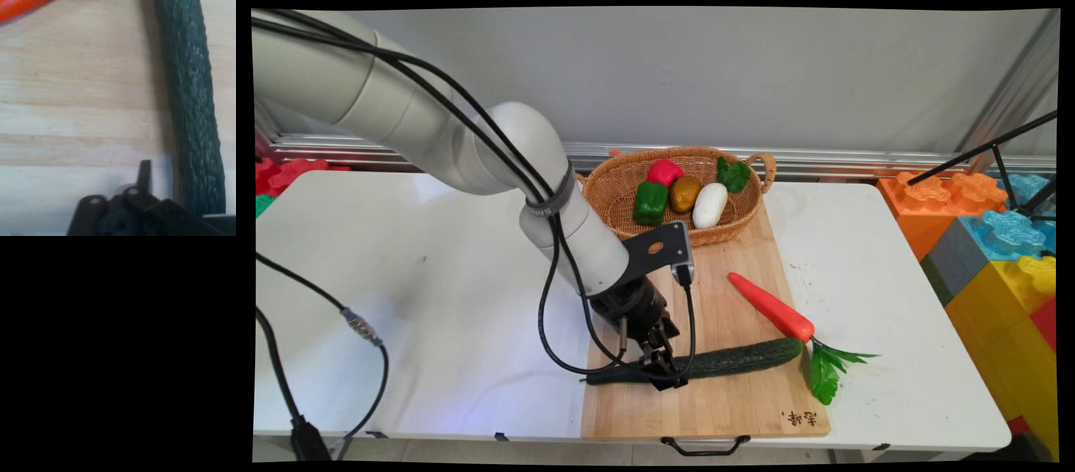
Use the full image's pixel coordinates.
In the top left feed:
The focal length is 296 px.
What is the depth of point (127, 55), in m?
0.256
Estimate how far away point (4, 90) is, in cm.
23.8
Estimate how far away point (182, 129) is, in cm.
21.4
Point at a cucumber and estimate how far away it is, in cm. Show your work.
Pixel: (193, 108)
Endpoints: (171, 109), (213, 103)
Size in the image = sqrt((213 - 171)**2 + (109 - 103)**2) = 42 px
Actual size ~ 3.2 cm
Depth = focal length * actual size / size in the image = 296 * 3.2 / 42 = 22.6 cm
